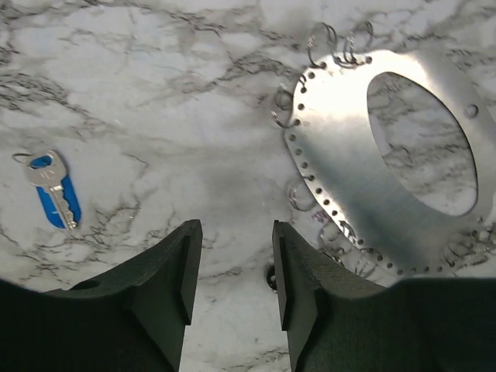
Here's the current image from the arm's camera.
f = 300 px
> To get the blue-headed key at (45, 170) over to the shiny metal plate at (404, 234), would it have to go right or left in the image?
right
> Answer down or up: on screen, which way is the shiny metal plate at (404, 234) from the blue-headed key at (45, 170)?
down
